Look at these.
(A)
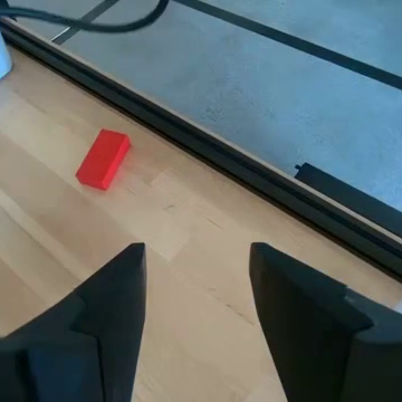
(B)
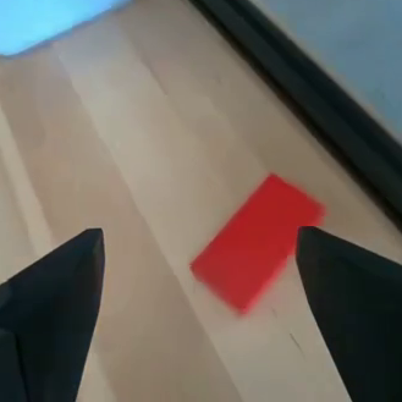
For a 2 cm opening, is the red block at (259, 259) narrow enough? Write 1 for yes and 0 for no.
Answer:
0
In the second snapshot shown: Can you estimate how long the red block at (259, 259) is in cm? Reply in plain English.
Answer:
I'd guess 6.3 cm.
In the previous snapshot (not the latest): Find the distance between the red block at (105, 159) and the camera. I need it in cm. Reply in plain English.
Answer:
36.1 cm from the camera.
